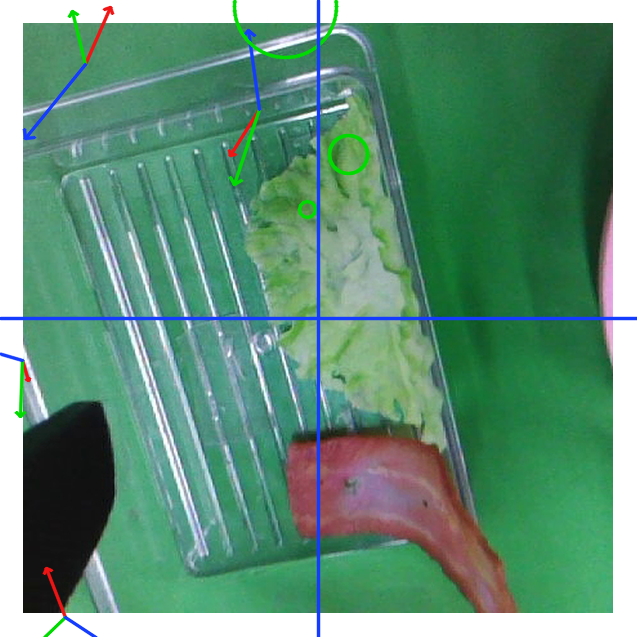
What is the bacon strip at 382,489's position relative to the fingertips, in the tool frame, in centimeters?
right 0.8 centimetres; down 9.4 centimetres; forward 10.1 centimetres
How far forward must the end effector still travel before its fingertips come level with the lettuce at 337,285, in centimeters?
12.0 centimetres
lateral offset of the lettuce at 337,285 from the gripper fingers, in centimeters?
left 0.9 centimetres
